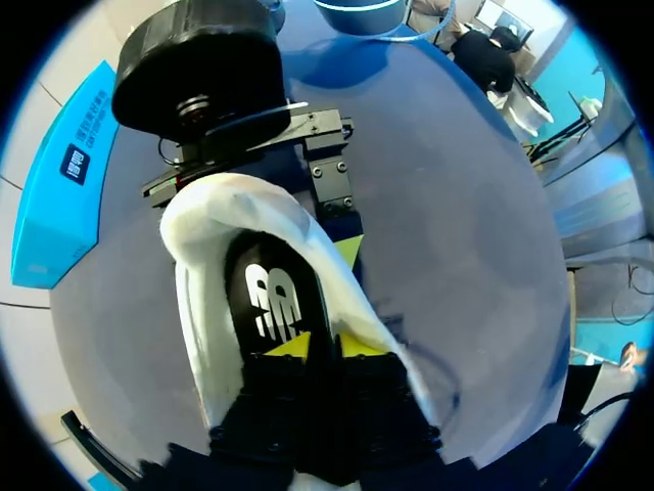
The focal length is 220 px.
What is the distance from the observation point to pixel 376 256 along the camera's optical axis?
17.3 cm

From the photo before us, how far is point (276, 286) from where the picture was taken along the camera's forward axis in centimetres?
12.7

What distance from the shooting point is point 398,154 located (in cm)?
19.1

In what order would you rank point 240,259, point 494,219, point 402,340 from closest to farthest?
point 240,259 → point 402,340 → point 494,219

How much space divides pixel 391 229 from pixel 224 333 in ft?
0.49

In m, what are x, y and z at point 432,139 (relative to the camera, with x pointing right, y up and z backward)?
(0.119, 0.123, -0.196)

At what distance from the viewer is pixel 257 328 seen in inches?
4.76

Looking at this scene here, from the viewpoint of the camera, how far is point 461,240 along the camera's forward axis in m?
0.18

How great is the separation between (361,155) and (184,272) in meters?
0.18

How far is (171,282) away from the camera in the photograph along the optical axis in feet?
0.55

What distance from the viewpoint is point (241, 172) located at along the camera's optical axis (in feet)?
0.61

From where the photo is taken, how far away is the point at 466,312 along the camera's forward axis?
0.17 meters

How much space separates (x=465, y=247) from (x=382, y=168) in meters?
0.11

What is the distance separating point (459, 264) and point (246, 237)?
0.18m

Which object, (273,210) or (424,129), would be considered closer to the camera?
(273,210)

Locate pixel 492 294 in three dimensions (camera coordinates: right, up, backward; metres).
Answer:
(0.169, -0.044, -0.169)

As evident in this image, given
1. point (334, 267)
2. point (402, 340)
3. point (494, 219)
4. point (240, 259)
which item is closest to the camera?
point (334, 267)

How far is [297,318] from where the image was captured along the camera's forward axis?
12.5 centimetres

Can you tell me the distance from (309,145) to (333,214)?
3.9 cm

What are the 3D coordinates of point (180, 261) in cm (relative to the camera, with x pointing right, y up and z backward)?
(-5.9, -0.4, -7.3)

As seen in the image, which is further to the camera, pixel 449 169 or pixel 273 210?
pixel 449 169

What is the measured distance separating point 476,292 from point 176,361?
0.982 ft
